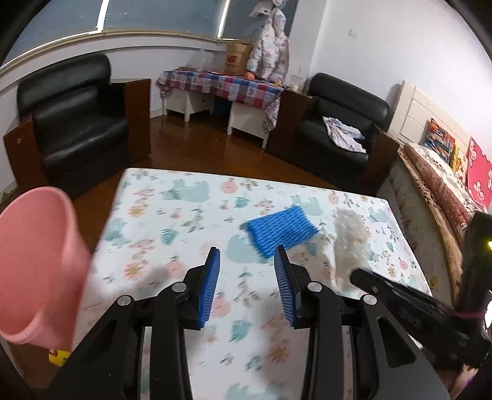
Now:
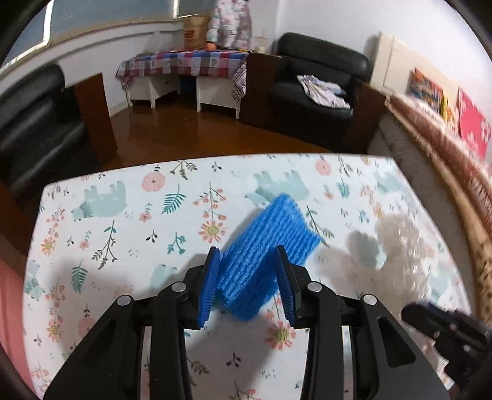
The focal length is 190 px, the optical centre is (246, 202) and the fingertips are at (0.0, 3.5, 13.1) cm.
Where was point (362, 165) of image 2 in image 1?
[360, 201]
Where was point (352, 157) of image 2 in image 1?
[355, 194]
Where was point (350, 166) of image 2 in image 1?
[352, 200]
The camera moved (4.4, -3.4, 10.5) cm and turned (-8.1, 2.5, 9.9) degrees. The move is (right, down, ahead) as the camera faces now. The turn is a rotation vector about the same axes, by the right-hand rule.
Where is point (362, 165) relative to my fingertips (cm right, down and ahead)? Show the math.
Same point in image 1: (360, 201)
Lens distortion: too large to triangulate
Estimated depth ~ 21.4 cm
Right of the camera ~ 15.3 cm
Down from the camera ~ -4.9 cm
From the fingertips = (right, down, depth) - fingertips = (15.3, -4.9, 21.4) - (0.0, 3.5, 13.1) = (15.3, -8.4, 8.3) cm
Between the fingers? no
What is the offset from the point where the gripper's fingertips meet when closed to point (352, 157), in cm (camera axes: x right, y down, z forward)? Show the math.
Same point in image 1: (355, 194)
Lens distortion: too large to triangulate
Estimated depth ~ 21.8 cm
Right of the camera ~ 14.0 cm
Down from the camera ~ -6.0 cm
From the fingertips = (right, down, depth) - fingertips = (14.0, -6.0, 21.8) - (0.0, 3.5, 13.1) = (14.0, -9.5, 8.7) cm
Between the fingers? no
